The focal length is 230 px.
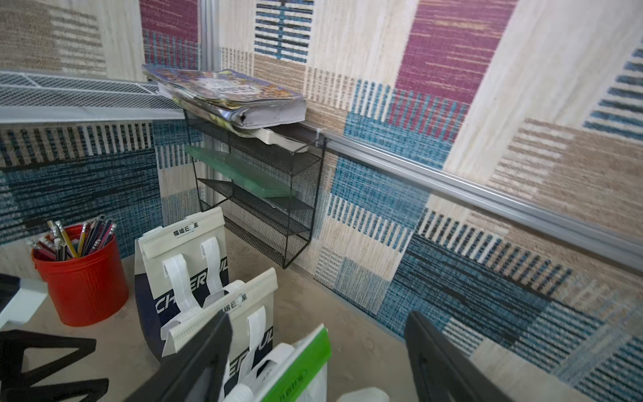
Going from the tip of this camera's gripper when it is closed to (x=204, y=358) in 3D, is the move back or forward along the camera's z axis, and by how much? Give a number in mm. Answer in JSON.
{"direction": "back", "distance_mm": 19}

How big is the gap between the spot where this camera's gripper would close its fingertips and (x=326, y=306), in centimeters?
53.8

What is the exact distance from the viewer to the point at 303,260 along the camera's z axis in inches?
27.20

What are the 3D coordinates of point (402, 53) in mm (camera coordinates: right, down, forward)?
(151, -240, 400)

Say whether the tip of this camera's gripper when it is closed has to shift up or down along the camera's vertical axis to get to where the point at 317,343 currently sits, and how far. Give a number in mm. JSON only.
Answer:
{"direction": "down", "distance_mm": 86}

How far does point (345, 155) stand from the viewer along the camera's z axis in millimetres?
525

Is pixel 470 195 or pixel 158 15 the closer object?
pixel 470 195

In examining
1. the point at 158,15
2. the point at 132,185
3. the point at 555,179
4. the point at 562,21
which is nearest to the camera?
the point at 562,21

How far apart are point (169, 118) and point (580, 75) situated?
0.720 m

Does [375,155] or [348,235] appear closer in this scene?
[375,155]

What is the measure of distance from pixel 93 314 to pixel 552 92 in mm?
855

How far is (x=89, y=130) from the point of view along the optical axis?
48.3 cm

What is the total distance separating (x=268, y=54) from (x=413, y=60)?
0.334m

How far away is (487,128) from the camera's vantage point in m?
0.375

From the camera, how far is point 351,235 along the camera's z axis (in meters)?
0.586

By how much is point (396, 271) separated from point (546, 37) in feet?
1.503

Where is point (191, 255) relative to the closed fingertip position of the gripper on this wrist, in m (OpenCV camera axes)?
(-0.183, 0.025, 0.231)

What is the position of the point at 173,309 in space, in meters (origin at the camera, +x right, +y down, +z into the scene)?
(-0.216, 0.154, 0.337)

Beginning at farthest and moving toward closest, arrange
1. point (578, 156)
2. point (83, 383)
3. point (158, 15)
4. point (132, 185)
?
point (132, 185) → point (158, 15) → point (578, 156) → point (83, 383)

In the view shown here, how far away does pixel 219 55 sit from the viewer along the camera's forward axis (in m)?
0.618

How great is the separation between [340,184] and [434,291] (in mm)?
316

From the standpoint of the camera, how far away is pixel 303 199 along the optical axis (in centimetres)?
62.0

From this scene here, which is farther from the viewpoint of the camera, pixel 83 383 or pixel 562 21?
pixel 562 21

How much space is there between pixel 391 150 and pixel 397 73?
133 mm

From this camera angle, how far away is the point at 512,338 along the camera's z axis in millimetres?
459

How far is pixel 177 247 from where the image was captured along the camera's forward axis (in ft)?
1.012

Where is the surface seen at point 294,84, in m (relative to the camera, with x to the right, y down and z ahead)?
(-0.053, -0.250, 0.528)
